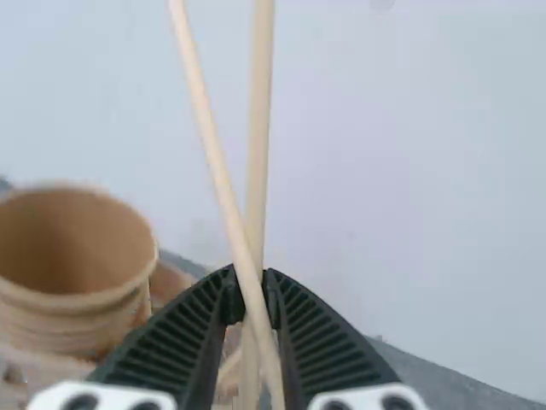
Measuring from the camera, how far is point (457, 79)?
36.5 centimetres

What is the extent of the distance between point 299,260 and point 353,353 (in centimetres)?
39.4

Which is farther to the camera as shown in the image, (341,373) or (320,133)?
(320,133)

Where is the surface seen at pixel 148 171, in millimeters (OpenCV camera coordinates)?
(-141, -38, 455)

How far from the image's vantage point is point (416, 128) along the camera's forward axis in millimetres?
390

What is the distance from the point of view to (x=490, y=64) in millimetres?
356

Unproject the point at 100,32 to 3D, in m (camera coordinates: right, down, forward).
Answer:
(-0.172, -0.174, 0.397)

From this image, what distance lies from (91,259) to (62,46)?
291mm

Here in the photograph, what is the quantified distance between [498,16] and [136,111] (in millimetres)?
361

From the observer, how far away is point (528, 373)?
0.503 metres

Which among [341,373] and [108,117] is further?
[108,117]

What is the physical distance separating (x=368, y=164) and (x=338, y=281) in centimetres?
15.7

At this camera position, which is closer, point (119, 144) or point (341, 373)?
point (341, 373)

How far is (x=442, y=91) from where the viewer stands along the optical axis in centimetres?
37.1

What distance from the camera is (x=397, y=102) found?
1.248ft

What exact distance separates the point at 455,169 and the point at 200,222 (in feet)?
0.961

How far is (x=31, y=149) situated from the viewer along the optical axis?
472 millimetres

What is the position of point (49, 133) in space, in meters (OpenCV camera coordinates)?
(-0.258, -0.082, 0.458)

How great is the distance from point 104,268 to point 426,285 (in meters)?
0.376

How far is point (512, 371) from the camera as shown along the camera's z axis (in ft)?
1.659

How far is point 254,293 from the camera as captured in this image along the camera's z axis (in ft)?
0.397
